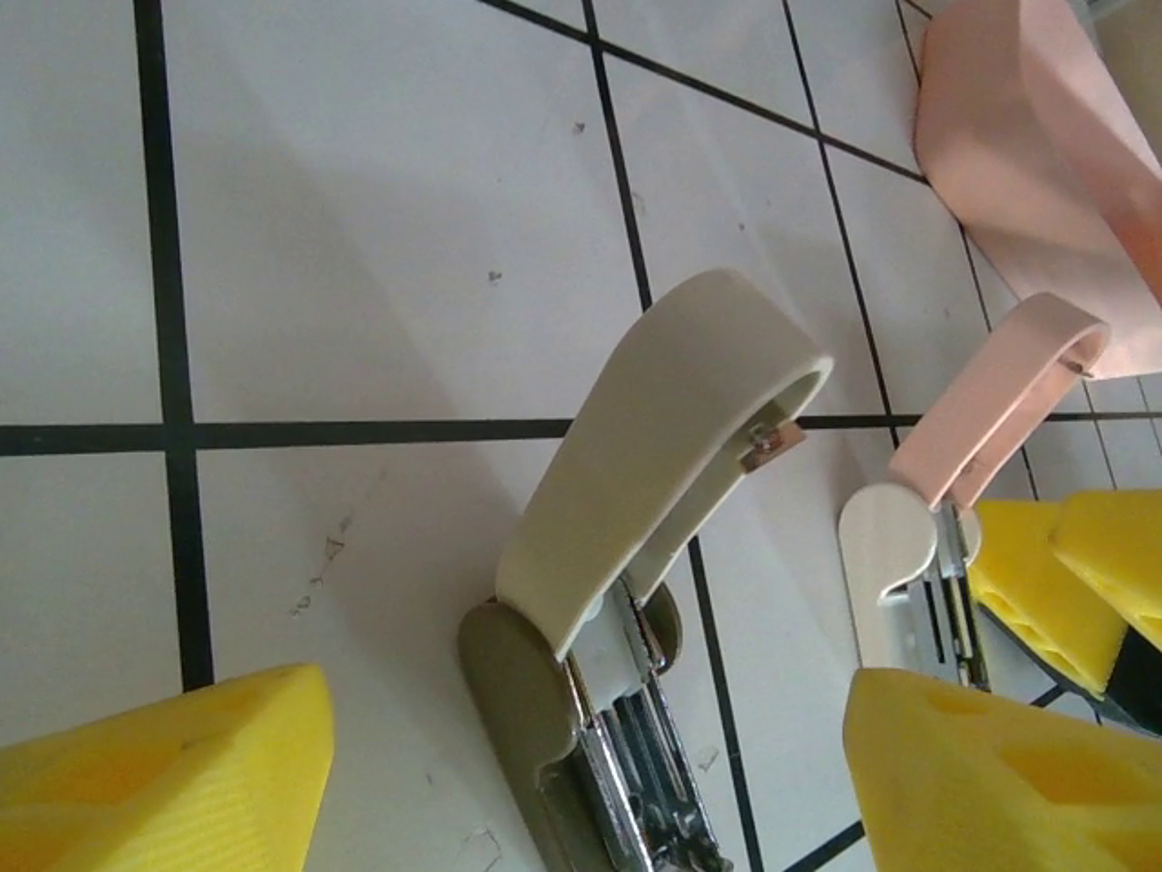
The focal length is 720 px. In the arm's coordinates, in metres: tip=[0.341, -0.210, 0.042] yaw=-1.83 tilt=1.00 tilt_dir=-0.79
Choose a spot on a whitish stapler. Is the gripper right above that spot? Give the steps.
Whitish stapler: at (910, 527)
Going straight down, the gripper lands at: (512, 701)
Offset right in the image ≈ 0.109 m
Offset up in the image ≈ 0.040 m
Image right, in the arm's axes = (cos(yaw), sin(yaw)) = (cos(-1.83), sin(-1.83)) = (-0.256, -0.967)
Image up, in the arm's axes = (-sin(yaw), cos(yaw)) = (0.967, -0.256)
Move = offset right × image right + offset up × image up = 0.109 × (-0.256, -0.967) + 0.040 × (0.967, -0.256) = (0.011, -0.116) m
New position = tip + move = (0.341, -0.210) + (0.011, -0.116) = (0.352, -0.326) m
Distance to move = √(0.011² + (-0.116)²) = 0.117 m
Lined up (within 0.02 m)? 0.117 ≥ 0.02, so no
